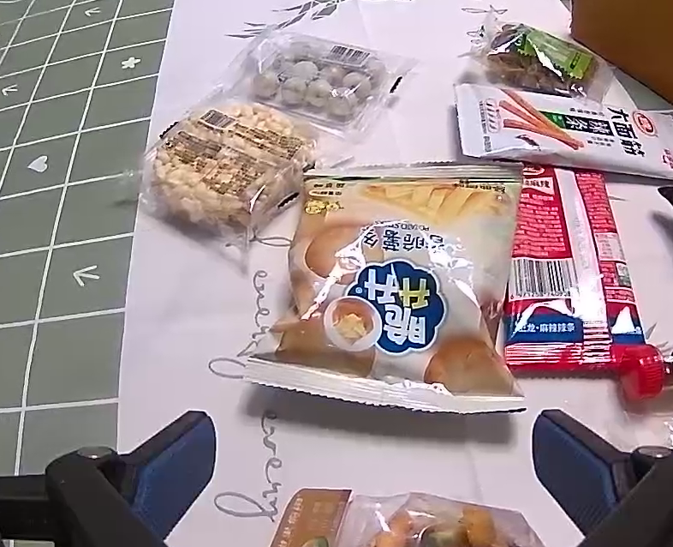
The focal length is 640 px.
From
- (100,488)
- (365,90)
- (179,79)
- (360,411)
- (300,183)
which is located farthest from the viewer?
(179,79)

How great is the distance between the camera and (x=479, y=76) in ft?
1.235

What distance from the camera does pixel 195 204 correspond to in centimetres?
30.4

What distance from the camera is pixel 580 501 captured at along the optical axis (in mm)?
113

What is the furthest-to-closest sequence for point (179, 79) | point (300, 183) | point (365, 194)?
point (179, 79) → point (300, 183) → point (365, 194)

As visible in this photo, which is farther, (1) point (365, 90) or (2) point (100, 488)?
(1) point (365, 90)

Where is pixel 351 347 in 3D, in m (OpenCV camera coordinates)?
(0.006, 0.028, 0.240)

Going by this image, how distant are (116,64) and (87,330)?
0.740 ft

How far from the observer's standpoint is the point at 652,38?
340mm

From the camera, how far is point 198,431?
0.441 feet

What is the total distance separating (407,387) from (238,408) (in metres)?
0.070

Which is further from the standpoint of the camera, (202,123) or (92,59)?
(92,59)

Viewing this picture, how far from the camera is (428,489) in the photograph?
22.8cm

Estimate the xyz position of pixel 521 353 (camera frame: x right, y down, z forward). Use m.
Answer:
(0.076, 0.033, 0.252)

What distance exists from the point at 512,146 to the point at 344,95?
0.099 metres

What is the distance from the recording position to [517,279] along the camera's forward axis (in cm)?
27.0

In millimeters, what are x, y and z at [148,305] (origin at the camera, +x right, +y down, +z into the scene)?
(-88, 15, 291)

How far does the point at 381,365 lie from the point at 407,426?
2.8 centimetres

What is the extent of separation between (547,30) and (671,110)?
109 mm

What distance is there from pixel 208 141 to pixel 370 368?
0.511ft

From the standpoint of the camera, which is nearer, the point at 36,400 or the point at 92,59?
the point at 36,400

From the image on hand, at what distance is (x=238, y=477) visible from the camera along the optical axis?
0.778 ft

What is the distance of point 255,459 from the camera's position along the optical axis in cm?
24.2
